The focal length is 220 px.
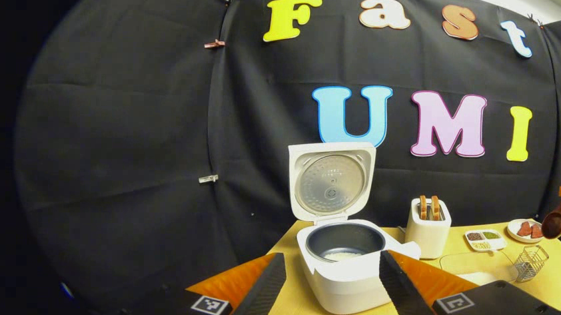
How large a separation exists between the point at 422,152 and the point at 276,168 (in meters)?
0.636

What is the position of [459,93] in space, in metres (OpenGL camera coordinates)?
(0.718, 0.312, -0.610)

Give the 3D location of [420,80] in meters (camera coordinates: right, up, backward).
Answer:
(0.556, 0.372, -0.684)

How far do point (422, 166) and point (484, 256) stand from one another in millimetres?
496

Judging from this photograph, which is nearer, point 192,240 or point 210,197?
point 192,240

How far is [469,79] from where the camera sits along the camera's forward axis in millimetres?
575

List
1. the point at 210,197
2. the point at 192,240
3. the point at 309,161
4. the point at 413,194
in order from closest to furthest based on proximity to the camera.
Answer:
the point at 309,161, the point at 413,194, the point at 192,240, the point at 210,197

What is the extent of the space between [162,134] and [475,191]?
53.90 inches

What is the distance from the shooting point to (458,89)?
610 millimetres

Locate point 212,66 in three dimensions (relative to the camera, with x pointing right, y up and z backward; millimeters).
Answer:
(-374, 519, -968)

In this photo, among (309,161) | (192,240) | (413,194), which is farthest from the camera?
(192,240)

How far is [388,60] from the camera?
2.354 ft

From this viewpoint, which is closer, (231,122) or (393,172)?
(393,172)

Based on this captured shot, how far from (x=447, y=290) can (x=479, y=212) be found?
3.404 ft

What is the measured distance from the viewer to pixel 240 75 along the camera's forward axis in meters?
0.939

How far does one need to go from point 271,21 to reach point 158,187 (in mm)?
981

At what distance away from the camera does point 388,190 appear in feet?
2.616

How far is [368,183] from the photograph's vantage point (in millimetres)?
577

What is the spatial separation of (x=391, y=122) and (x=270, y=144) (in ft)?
1.740

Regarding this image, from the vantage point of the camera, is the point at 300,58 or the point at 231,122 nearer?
the point at 300,58

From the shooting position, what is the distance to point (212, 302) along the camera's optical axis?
7.4 cm

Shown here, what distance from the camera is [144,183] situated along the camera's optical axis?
68.9 centimetres

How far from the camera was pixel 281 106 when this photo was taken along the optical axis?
0.909 m
